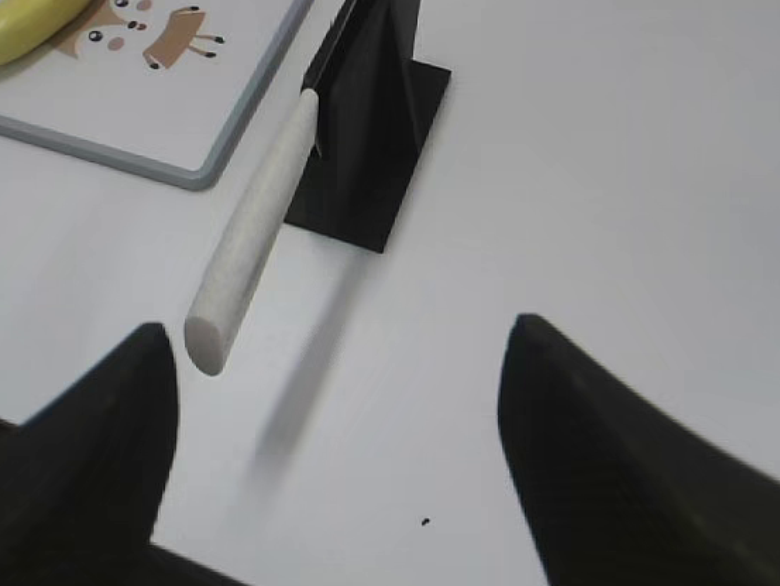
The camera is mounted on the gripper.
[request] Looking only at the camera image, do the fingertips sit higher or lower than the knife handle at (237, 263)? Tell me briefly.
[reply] The fingertips are lower in the camera image.
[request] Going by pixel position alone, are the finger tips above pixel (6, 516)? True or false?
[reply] True.
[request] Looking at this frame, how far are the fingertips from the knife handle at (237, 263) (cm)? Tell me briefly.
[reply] Approximately 14.3 centimetres.
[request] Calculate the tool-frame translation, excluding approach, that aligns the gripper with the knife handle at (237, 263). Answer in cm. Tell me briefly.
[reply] You'd move 3.6 centimetres to the left and 4.4 centimetres down.
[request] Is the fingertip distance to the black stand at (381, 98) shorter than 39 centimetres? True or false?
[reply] true
